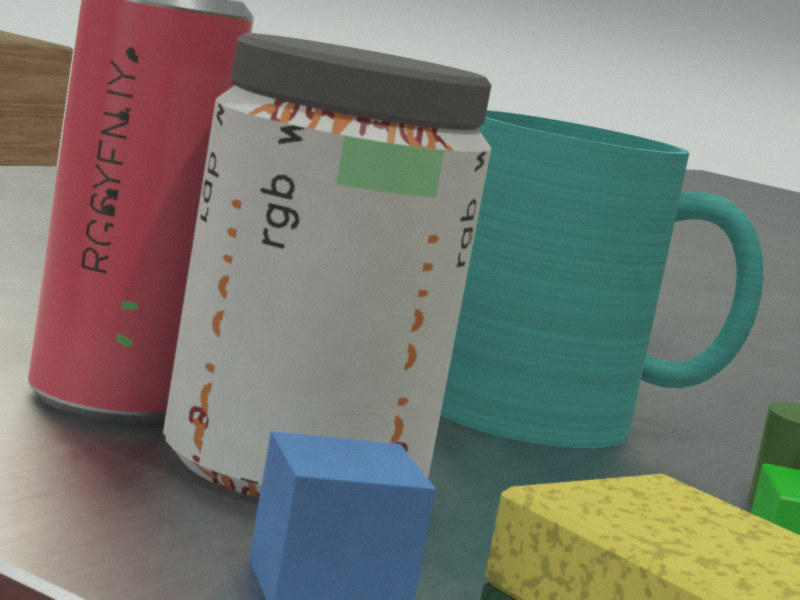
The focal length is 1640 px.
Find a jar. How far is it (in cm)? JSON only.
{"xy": [326, 254], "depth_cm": 44.4}
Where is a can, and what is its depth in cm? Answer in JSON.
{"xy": [129, 201], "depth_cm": 49.3}
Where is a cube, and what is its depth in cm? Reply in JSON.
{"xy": [340, 520], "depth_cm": 38.3}
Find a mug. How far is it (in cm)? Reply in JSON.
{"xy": [580, 282], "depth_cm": 56.6}
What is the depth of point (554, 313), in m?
0.568
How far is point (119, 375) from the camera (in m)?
0.503
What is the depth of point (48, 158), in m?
2.723
